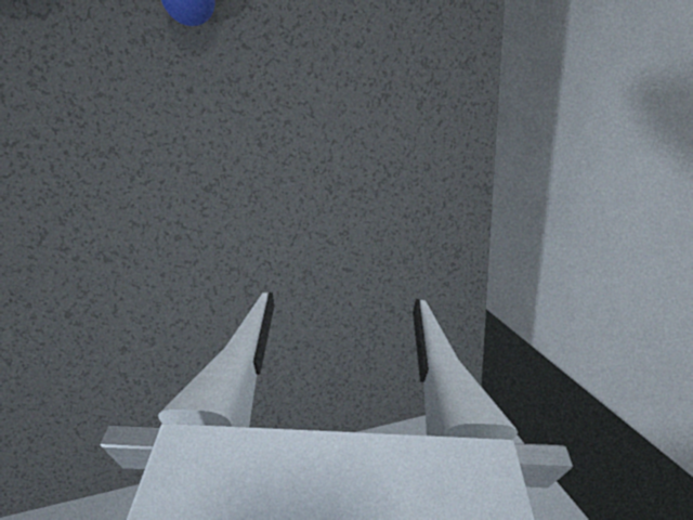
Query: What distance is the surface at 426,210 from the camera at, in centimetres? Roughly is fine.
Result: About 44 cm
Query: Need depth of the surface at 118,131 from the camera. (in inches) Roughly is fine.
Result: About 14 in
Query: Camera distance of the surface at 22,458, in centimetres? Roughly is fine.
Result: About 43 cm
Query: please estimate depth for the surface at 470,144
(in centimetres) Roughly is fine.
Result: About 43 cm
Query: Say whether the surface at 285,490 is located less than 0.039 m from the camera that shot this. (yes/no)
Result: No
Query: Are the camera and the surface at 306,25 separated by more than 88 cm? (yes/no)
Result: No
